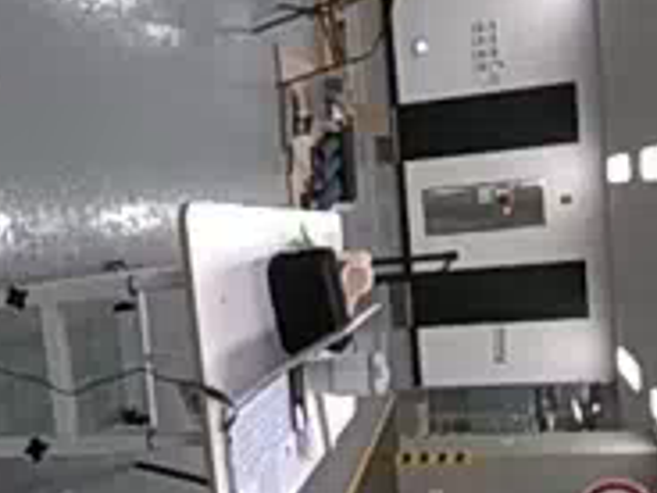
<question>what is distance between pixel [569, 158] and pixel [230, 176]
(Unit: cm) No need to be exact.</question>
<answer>Close to 579 centimeters.</answer>
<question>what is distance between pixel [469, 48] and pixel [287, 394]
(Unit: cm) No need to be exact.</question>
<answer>Close to 738 centimeters.</answer>
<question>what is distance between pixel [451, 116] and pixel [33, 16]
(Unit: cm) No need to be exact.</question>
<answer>Close to 678 centimeters.</answer>
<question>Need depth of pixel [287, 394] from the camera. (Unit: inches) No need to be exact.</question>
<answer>Depth: 62 inches.</answer>
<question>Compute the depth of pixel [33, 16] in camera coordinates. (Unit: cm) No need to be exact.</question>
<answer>Roughly 221 centimeters from the viewpoint.</answer>
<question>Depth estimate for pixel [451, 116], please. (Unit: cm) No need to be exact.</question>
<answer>Close to 859 centimeters.</answer>
